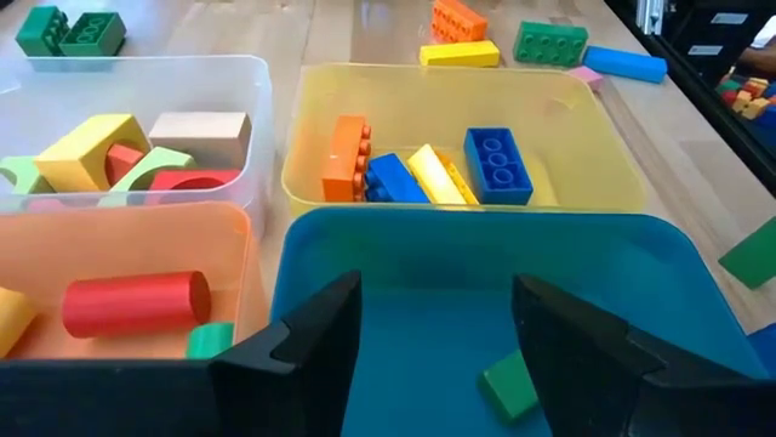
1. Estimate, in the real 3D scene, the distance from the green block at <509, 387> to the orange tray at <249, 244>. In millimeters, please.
139 mm.
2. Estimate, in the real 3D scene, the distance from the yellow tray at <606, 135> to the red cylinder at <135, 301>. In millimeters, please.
278 mm.
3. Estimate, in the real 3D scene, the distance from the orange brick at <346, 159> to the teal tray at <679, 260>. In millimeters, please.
187 mm.
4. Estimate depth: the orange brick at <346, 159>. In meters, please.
0.251 m.
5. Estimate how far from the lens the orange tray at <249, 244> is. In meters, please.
0.170 m.
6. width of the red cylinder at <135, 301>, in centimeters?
3.0 cm.
